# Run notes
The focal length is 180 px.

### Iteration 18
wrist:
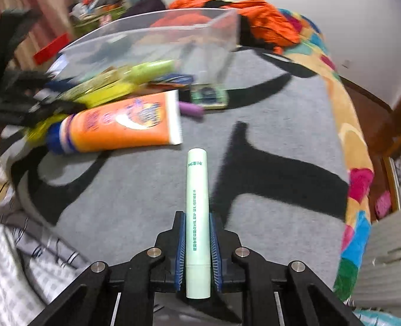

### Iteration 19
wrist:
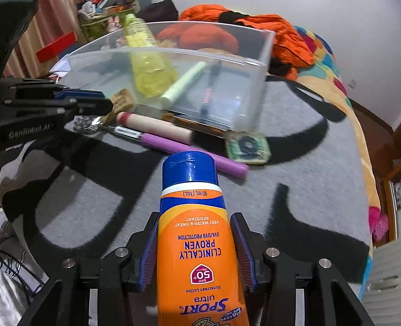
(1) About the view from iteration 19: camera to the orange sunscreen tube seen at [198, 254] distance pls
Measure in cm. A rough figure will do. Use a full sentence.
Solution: The z-distance from the camera to the orange sunscreen tube seen at [198, 254] is 8cm.
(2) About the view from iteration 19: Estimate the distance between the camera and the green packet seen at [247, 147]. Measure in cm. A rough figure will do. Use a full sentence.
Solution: The range from the camera to the green packet seen at [247, 147] is 15cm.
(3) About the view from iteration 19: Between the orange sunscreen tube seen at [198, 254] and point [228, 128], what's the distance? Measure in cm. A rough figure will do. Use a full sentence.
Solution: Going straight from the orange sunscreen tube seen at [198, 254] to point [228, 128] covers 11cm.
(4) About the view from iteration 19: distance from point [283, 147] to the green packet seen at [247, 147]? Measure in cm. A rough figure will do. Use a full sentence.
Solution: The direct distance between point [283, 147] and the green packet seen at [247, 147] works out to 5cm.
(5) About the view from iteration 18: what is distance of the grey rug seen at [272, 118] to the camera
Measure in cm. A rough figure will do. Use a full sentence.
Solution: The z-distance from the camera to the grey rug seen at [272, 118] is 17cm.
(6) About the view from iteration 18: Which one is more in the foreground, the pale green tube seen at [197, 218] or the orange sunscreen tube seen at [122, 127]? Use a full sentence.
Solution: In the comparison between the pale green tube seen at [197, 218] and the orange sunscreen tube seen at [122, 127], the closer to the camera is the pale green tube.
